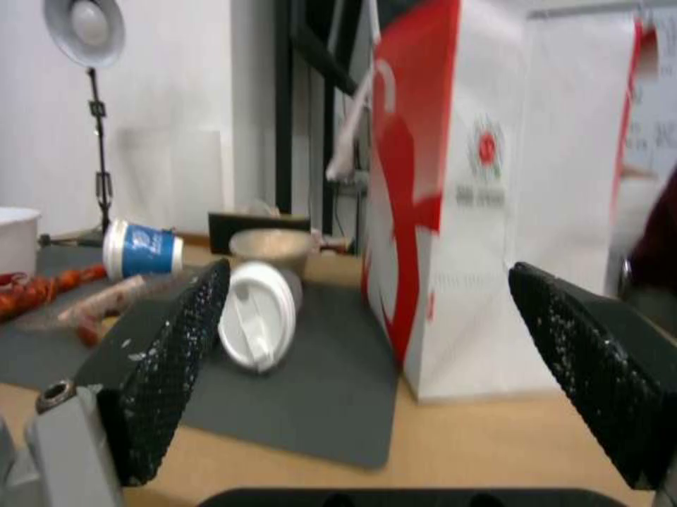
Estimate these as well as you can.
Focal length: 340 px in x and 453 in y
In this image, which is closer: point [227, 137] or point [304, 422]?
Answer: point [304, 422]
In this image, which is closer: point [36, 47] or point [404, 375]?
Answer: point [404, 375]
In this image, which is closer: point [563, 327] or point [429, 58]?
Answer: point [563, 327]
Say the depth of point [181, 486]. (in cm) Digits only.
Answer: 24.6
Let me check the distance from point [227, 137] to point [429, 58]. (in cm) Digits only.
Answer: 71.8
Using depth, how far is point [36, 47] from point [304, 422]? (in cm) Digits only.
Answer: 126.0
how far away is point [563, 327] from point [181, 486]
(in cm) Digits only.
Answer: 25.8
